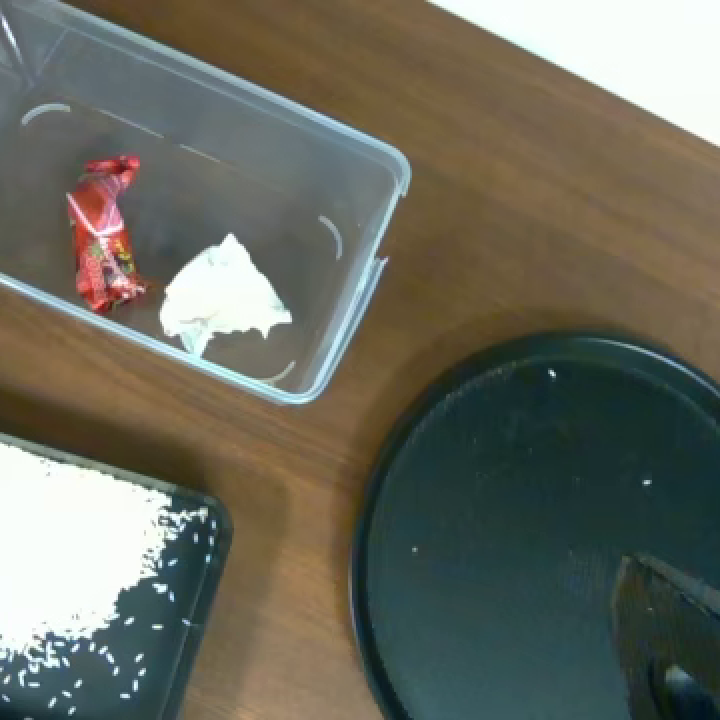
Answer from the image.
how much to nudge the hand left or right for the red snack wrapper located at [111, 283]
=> I'd say 137 mm to the left.
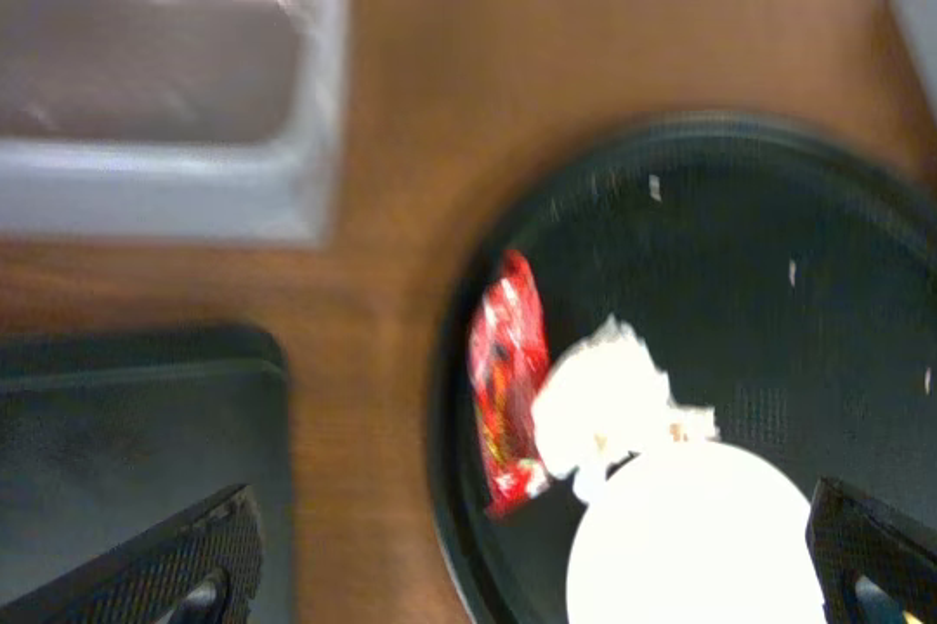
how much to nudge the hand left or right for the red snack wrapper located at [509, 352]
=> I'd say 14 mm to the left.
